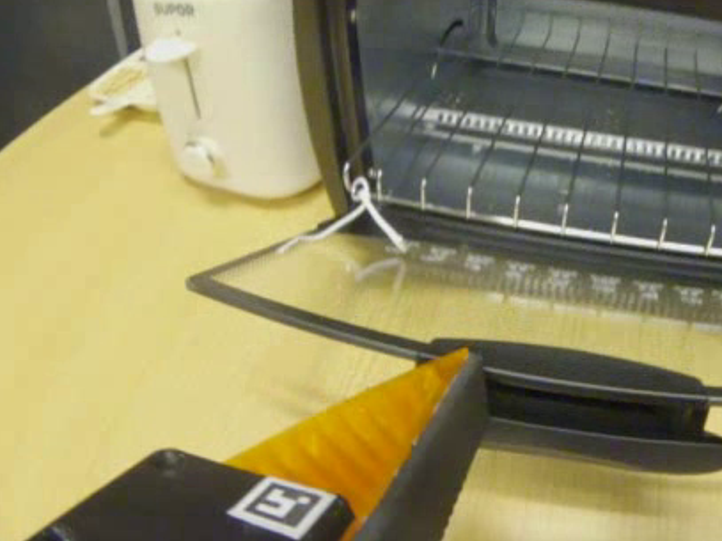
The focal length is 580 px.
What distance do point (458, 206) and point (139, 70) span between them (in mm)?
386

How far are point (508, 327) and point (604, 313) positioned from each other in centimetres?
4.9

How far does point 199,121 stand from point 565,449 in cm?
27.8

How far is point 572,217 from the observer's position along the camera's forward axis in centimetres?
28.0

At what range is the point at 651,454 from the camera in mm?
138

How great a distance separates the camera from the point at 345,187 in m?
0.299

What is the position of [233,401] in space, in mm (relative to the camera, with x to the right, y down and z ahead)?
(-68, 73, 276)

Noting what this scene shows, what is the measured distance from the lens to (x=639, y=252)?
0.265 metres

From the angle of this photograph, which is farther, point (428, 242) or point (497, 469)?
point (428, 242)

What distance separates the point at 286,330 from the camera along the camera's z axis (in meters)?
0.299

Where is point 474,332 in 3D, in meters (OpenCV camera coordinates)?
(0.053, 0.035, 0.280)

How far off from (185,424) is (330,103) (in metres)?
0.189

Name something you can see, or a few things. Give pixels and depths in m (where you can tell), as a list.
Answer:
- door handle (593, 391): 0.144 m
- white toaster (227, 62): 0.286 m
- white string (389, 236)
- black toaster oven (699, 25)
- round wooden table (61, 329)
- wire rack (573, 160)

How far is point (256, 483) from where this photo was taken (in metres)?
0.094

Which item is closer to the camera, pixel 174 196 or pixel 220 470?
pixel 220 470

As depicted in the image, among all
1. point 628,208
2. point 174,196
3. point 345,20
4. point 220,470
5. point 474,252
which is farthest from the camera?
point 174,196

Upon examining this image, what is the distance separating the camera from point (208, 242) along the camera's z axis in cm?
35.5

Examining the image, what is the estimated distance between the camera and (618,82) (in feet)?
1.151
